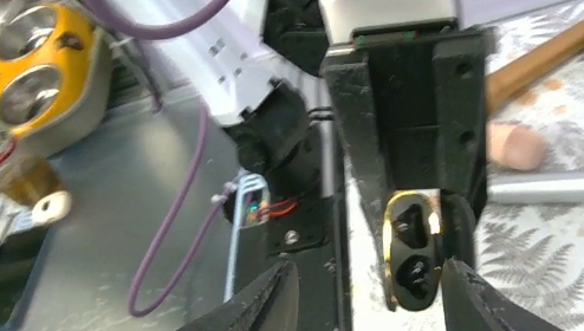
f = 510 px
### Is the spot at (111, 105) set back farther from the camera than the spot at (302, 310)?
Yes.

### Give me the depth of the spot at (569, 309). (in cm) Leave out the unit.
41.9

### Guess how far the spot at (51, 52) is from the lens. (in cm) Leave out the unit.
98.5

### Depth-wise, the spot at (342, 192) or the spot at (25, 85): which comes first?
spot at (342, 192)

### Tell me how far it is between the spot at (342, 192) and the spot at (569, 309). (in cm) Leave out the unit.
29.2

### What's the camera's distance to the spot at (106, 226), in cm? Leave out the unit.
74.9

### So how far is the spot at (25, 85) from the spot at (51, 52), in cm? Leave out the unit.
7.3

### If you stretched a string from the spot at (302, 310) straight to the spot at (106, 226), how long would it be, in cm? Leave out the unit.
34.8

